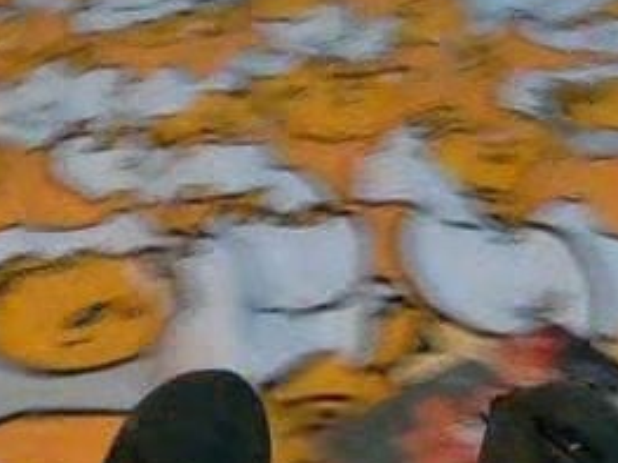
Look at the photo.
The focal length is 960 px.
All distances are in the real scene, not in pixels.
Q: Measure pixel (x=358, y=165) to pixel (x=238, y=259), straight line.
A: 16.8 cm.
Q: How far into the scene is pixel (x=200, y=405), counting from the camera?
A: 9.1 cm.
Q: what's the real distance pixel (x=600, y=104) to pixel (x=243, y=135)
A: 27.1 cm.
